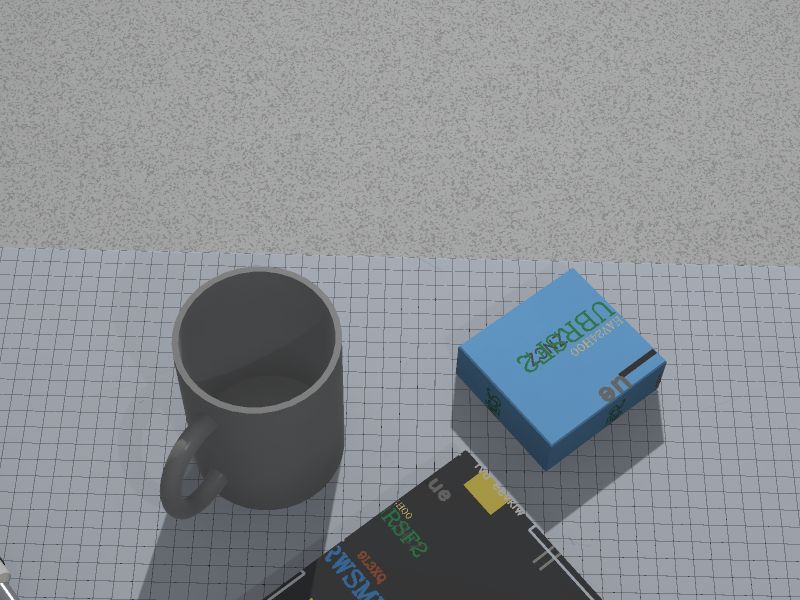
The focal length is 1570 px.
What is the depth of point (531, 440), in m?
0.792
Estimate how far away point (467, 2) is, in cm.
211.0
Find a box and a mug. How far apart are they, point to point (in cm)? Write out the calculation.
Box: at (559, 368), depth ≈ 79.8 cm
Mug: at (256, 363), depth ≈ 80.9 cm
Difference in the image plane ≈ 15.5 cm
Depth difference = 80.9 − 79.8 = 1.1 cm
Distance = √(difference in the image plane² + depth difference²) = √(15.5² + 1.1²) = 15.5 cm
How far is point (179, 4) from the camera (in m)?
2.098
